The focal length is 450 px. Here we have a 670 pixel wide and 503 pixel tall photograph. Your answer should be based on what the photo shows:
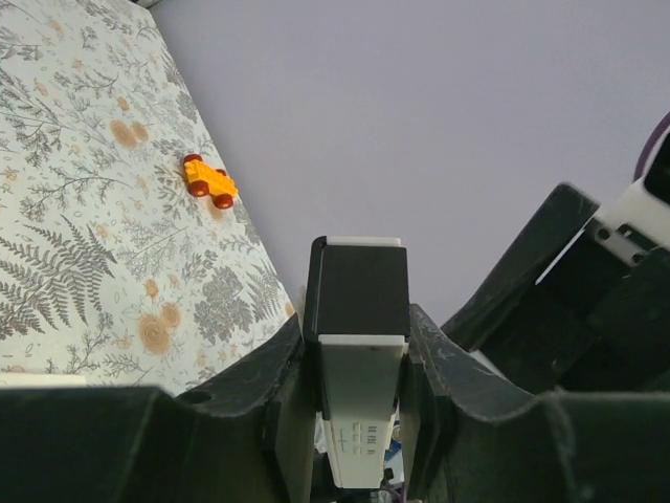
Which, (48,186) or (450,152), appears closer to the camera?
(48,186)

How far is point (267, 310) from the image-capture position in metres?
0.77

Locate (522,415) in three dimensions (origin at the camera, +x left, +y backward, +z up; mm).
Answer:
(-17, -38, -15)

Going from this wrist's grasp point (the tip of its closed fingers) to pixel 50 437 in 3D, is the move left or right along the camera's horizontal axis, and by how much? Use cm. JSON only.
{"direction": "left", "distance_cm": 3.0}

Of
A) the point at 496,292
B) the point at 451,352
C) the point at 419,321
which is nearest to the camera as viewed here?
the point at 451,352

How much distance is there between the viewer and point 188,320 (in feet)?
1.86

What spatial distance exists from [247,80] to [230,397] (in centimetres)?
82.9

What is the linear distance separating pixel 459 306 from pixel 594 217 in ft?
2.08

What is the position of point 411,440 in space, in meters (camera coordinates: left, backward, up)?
(-0.017, -0.099, -0.042)

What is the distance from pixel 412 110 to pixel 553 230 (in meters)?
0.61

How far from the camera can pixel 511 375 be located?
23.0cm

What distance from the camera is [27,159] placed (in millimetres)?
445

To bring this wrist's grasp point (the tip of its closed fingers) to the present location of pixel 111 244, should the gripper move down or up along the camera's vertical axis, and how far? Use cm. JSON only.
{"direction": "up", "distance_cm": 2.7}

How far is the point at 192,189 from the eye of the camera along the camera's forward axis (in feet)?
2.26

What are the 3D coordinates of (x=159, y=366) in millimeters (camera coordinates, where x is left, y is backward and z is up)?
(186, -494, -122)

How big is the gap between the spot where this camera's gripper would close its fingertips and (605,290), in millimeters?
137

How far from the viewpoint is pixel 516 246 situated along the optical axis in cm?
21.3

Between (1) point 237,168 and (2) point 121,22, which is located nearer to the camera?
(2) point 121,22

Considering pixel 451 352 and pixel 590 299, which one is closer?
pixel 451 352

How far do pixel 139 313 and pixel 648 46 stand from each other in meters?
0.82

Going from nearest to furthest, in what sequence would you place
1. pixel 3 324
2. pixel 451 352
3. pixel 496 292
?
pixel 451 352
pixel 496 292
pixel 3 324

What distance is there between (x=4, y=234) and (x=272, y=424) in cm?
42.8

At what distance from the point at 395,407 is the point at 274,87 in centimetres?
77.7

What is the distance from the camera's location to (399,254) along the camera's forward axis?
0.354ft

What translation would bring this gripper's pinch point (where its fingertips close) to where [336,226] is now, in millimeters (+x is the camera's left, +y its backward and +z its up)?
(5, -698, 66)

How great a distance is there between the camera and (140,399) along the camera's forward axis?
0.113ft

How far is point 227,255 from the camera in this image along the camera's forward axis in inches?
28.40
